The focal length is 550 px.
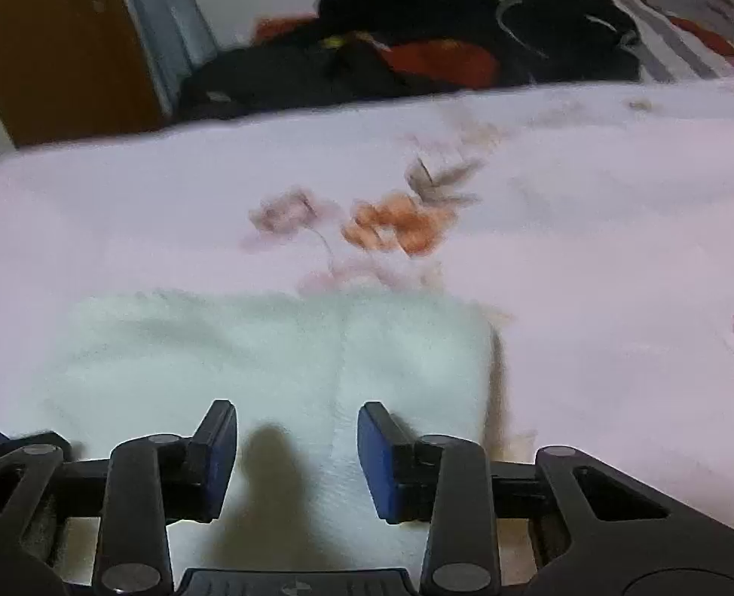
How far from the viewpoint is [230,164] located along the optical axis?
1.194 ft

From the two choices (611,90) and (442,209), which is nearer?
(442,209)

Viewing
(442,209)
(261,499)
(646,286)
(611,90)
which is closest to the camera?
(261,499)

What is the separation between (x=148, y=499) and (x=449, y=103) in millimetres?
354

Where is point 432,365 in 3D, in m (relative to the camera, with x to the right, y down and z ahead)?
(0.023, 0.024, 0.196)

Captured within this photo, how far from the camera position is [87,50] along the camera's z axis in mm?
1732

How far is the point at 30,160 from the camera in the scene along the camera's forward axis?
0.483 metres

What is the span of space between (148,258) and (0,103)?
89.92 inches

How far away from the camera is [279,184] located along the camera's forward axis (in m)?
0.329

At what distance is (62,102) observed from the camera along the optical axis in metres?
1.883

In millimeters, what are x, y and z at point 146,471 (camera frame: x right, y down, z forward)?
(-34, 28, 81)

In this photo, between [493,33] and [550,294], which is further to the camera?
[493,33]

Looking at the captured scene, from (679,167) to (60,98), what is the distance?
2220mm

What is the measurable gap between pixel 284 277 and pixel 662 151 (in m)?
0.223

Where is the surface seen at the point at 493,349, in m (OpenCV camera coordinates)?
(0.049, 0.020, 0.211)

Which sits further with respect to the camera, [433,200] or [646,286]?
[433,200]

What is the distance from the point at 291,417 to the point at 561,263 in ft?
0.450

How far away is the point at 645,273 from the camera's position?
22.2cm

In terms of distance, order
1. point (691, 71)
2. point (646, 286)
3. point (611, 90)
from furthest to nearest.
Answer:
point (691, 71)
point (611, 90)
point (646, 286)

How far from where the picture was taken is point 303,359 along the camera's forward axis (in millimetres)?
189

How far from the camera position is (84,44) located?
1719 mm

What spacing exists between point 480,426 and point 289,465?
0.063 meters

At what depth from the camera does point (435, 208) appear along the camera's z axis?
280 mm
